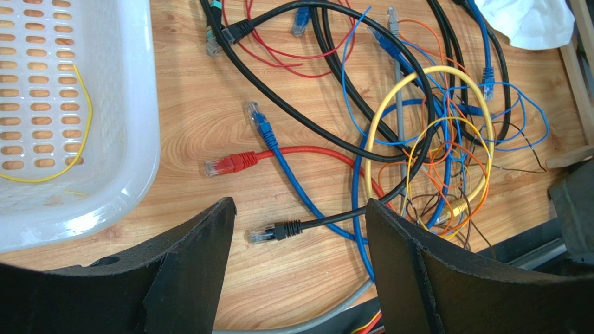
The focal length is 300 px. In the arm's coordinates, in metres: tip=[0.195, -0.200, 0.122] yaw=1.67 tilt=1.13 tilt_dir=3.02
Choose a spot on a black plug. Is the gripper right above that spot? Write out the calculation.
Black plug: pixel (279, 231)
Where the gripper would land: (244, 218)
Error right in the picture: about 0.026 m
Error up in the picture: about -0.011 m
Picture right, in the arm's axes = (cos(yaw), sin(yaw)) = (cos(1.67), sin(1.67)) = (-0.099, 0.995)
Picture up, in the arm's axes = (-sin(yaw), cos(yaw)) = (-0.995, -0.099)
Move = error right * picture right + error up * picture up = 0.026 * (-0.099, 0.995) + (-0.011) * (-0.995, -0.099) = (0.008, 0.027) m
Goal = tip + move = (0.195, -0.200) + (0.008, 0.027) = (0.203, -0.173) m
Distance to move = sqrt(0.008^2 + 0.027^2) = 0.028 m
Lined up (within 0.02 m)? 0.028 >= 0.02, so no
